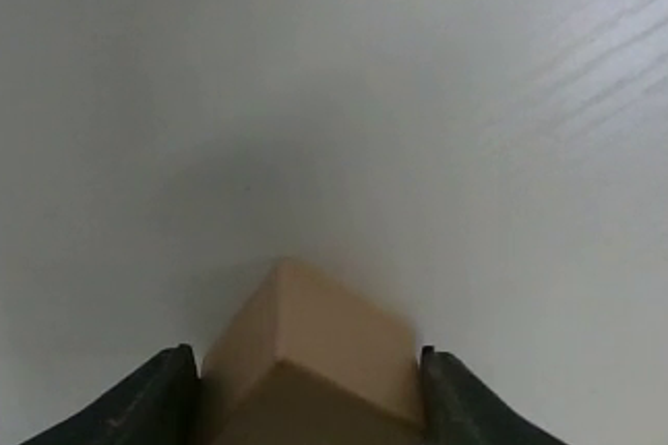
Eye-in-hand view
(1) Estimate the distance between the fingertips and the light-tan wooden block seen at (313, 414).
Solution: Straight-line range from the fingertips to the light-tan wooden block seen at (313, 414): 2.0cm.
